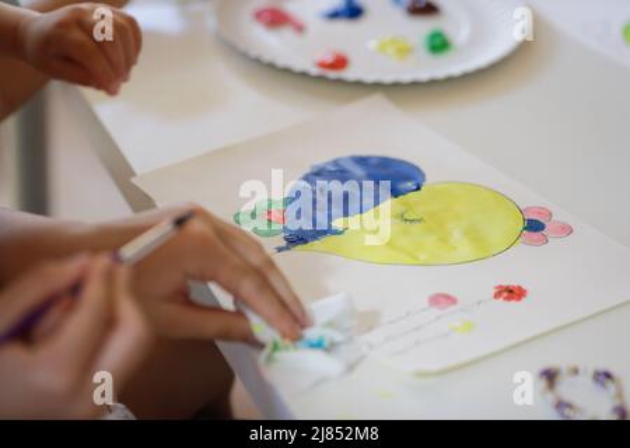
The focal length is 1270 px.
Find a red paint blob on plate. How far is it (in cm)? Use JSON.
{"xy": [277, 18], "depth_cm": 86.7}
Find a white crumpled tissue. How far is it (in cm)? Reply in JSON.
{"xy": [312, 347], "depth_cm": 59.7}
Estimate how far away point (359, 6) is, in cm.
88.1
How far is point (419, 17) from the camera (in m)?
0.875
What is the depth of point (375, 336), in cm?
60.8
